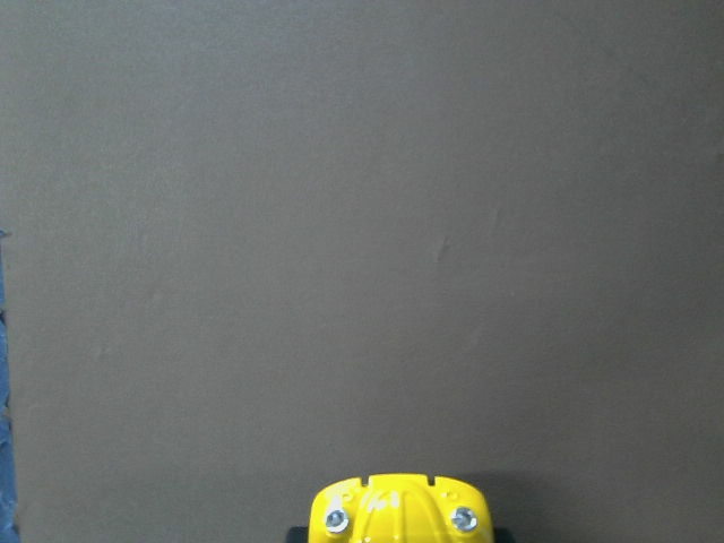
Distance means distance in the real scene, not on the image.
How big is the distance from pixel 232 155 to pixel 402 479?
0.12 meters

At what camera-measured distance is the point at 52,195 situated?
193 millimetres

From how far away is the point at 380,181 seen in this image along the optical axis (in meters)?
0.18

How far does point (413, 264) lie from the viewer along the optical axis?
6.96 inches

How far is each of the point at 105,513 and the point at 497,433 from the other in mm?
139

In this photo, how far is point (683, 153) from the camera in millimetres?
168

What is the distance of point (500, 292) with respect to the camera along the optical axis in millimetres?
173

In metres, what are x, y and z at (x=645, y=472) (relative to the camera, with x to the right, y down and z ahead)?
(0.089, 0.062, 0.166)

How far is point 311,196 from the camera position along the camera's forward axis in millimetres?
182

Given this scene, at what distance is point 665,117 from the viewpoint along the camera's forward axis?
170 millimetres

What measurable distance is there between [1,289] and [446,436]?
169 mm

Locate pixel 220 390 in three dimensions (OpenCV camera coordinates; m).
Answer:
(-0.049, 0.040, 0.182)

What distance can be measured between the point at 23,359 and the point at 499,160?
0.18 metres

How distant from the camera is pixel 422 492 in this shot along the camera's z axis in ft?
0.43
